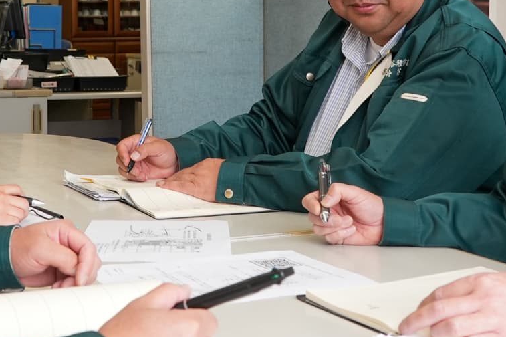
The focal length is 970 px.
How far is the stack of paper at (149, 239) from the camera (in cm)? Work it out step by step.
Edge pixels: (89, 238), (230, 236)
Physical span ≈ 22.4 cm
Span in pixels = √((230 - 89)² + (238 - 236)²) = 141 px
Depth = focal length · physical span / span in pixels = 970 · 22.4 / 141 = 154.1 cm
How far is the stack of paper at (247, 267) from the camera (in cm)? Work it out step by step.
Edge pixels: (98, 274), (370, 281)
Physical span ≈ 37.3 cm
Span in pixels = √((370 - 98)² + (281 - 274)²) = 272 px
Depth = focal length · physical span / span in pixels = 970 · 37.3 / 272 = 133.0 cm
